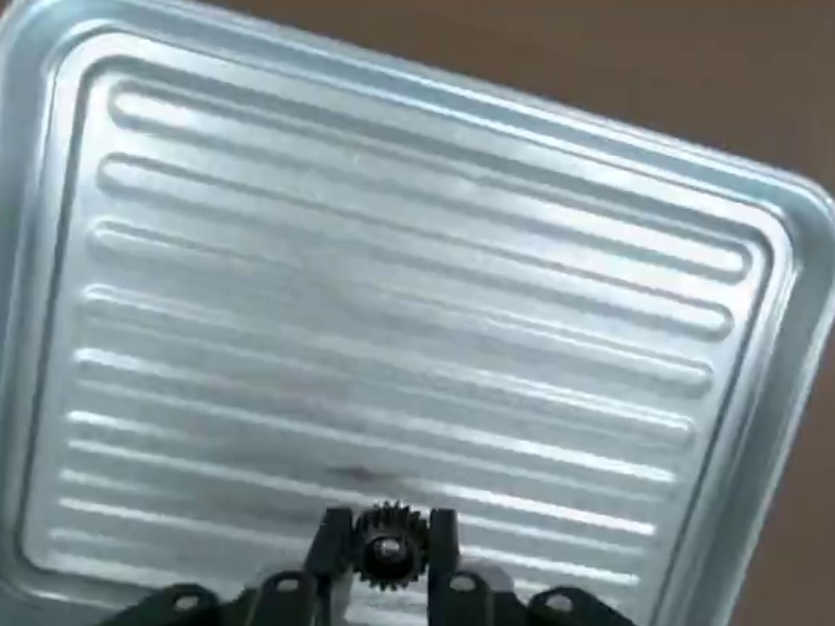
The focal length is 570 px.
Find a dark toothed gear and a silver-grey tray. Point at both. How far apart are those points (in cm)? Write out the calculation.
Dark toothed gear: at (393, 534), depth ≈ 14.8 cm
Silver-grey tray: at (288, 274), depth ≈ 17.5 cm
Offset in the image plane ≈ 7.9 cm
Depth offset = 17.5 − 14.8 = 2.7 cm
Total distance = √(offset in the image plane² + depth offset²) = √(7.9² + 2.7²) = 8.3 cm
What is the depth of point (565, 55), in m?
0.173
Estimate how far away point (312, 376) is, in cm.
18.1
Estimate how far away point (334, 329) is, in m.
0.179
